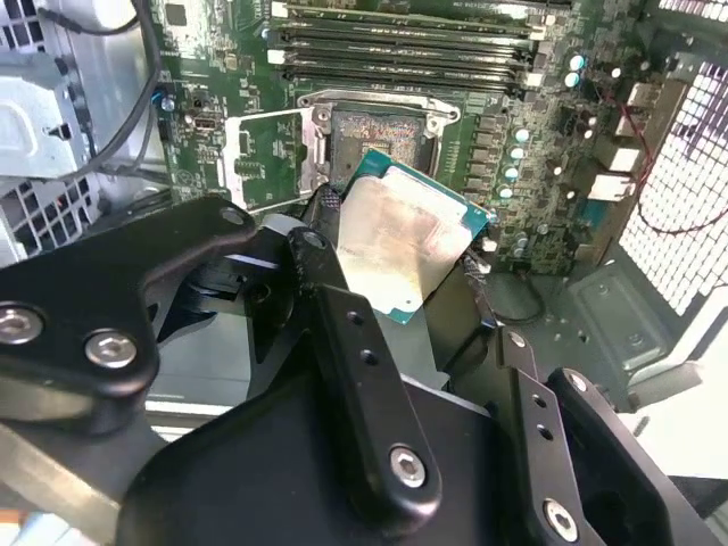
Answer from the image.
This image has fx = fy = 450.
- So how far away from us is the cpu at (397,243) in this picture (inches)?
= 5.7
- Identify the one closer to the camera: the spot at pixel (362,217) or the spot at pixel (537,333).
= spot at pixel (362,217)
- depth check: the spot at pixel (118,90) vs the spot at pixel (181,205), which is farther
= spot at pixel (118,90)
- What's the distance to the spot at pixel (577,160) from the camera position (inches)?
= 11.9
- How distant is the spot at pixel (504,479) from the cpu at (397,243) (inches)?
= 3.3
